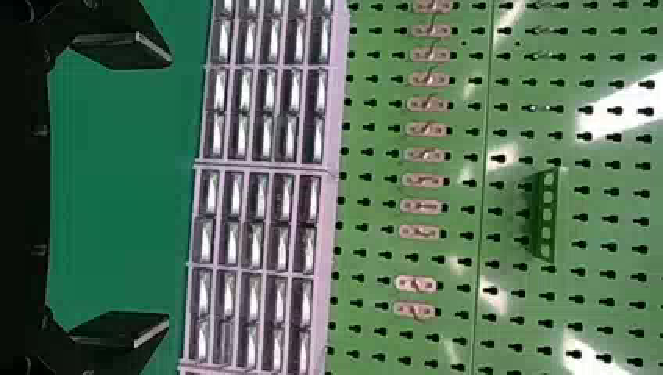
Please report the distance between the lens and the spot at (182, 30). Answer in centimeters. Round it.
roughly 50 centimeters
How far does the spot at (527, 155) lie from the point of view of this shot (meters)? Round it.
roughly 0.63 meters
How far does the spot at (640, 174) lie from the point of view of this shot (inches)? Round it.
roughly 23 inches
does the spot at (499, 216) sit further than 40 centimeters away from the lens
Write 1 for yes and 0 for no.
1
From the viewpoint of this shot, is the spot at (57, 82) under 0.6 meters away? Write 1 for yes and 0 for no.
1
